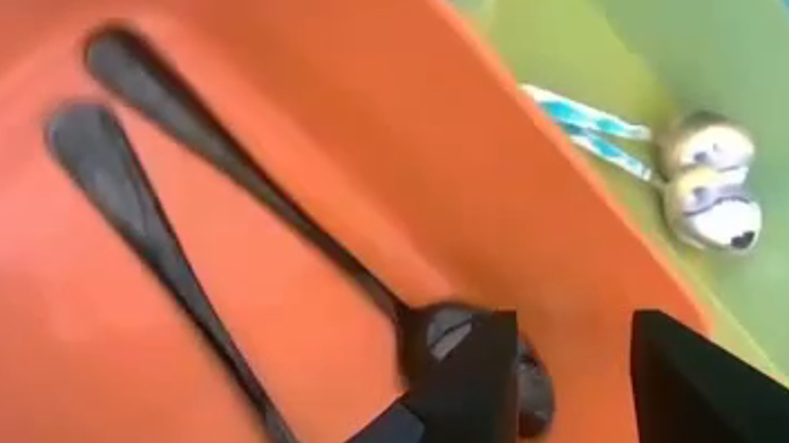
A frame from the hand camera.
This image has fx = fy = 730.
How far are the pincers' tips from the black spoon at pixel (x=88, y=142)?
approximately 5.7 inches
